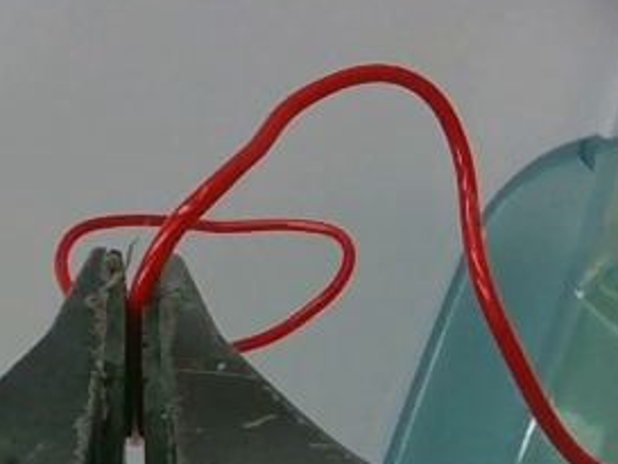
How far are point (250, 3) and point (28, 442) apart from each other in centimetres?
59.4

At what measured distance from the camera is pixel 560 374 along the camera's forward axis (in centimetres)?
71.0

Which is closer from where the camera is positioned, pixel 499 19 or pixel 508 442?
pixel 508 442

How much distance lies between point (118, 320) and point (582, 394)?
2.021 ft

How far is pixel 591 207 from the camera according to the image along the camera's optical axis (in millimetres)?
709

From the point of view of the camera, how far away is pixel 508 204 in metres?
0.715

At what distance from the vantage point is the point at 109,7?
58.9 centimetres

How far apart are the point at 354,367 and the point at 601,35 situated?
362 mm

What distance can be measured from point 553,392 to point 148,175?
0.316 meters

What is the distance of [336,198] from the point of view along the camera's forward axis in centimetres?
67.2

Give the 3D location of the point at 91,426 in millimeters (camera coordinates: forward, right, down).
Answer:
(82, -18, 16)

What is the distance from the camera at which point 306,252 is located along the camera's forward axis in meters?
0.656

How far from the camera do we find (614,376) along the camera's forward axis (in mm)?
678

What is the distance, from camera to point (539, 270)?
0.721 metres

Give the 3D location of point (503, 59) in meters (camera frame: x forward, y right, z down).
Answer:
(0.769, 0.144, -0.132)
